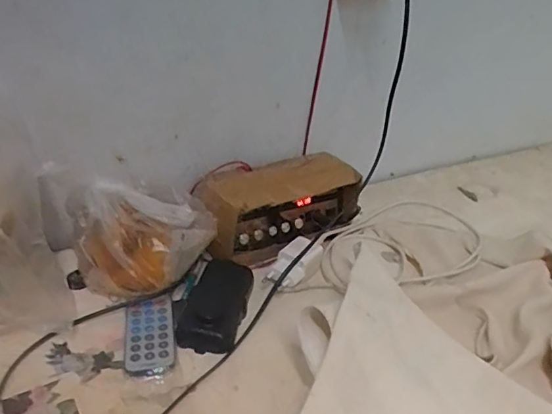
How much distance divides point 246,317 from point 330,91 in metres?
0.28

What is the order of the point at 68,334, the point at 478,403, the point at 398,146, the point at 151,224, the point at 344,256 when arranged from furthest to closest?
the point at 398,146, the point at 344,256, the point at 151,224, the point at 68,334, the point at 478,403

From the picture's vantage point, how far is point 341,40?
0.56m

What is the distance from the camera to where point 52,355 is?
15.74 inches

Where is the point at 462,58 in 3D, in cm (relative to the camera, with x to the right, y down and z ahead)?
(26.8, -21.3, 71.9)

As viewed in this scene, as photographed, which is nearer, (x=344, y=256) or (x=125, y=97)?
(x=125, y=97)

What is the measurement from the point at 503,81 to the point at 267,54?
0.48 metres

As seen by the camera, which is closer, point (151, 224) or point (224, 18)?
point (224, 18)

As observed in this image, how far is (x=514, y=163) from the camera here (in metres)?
0.85

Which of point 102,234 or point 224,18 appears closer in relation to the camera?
point 224,18

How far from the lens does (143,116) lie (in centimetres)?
44.9

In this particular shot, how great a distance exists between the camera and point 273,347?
1.422ft

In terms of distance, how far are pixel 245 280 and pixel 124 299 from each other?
0.365 ft

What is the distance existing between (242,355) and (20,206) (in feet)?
0.70

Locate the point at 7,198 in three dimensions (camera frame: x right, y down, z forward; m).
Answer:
(-0.196, -0.006, 0.366)

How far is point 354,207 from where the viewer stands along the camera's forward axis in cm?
56.5

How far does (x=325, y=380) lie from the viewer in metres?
0.36

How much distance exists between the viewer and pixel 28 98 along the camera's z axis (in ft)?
1.80

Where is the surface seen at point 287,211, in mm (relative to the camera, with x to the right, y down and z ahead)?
(13, 5, 558)

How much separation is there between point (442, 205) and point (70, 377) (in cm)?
50.6

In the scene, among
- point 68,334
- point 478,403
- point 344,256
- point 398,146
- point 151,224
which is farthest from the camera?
point 398,146

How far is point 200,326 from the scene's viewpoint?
418 millimetres

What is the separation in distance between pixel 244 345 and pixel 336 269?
15.6 centimetres
